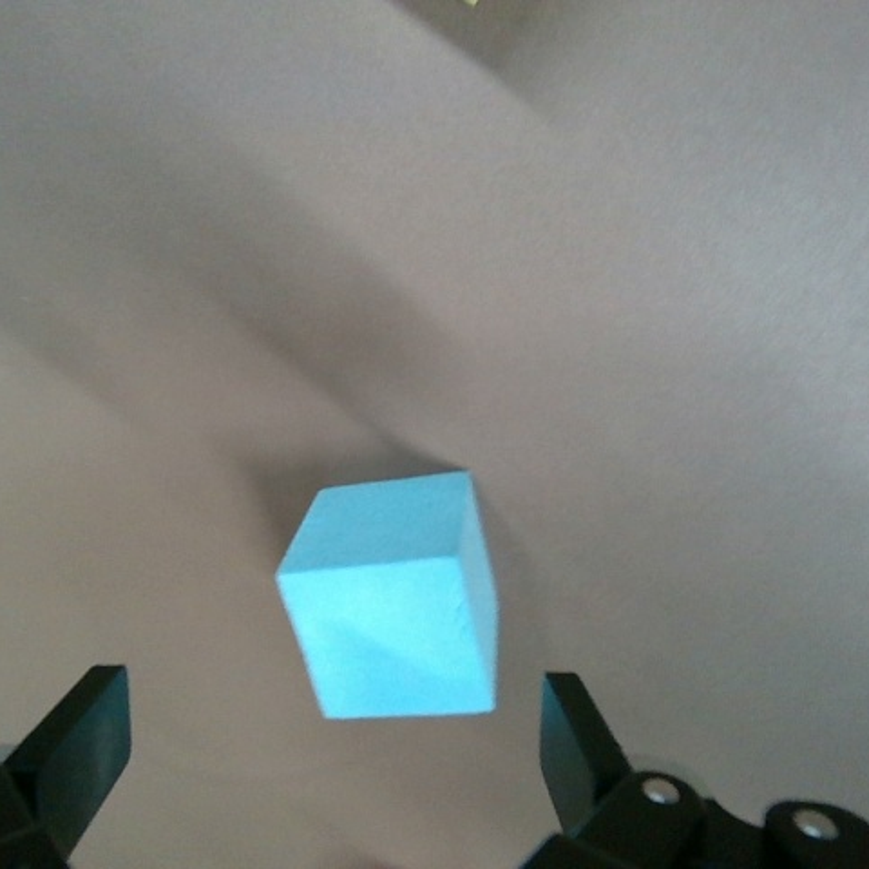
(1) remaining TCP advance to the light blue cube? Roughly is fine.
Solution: 0.05 metres
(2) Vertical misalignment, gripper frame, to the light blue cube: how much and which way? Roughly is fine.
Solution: up by 0.01 metres
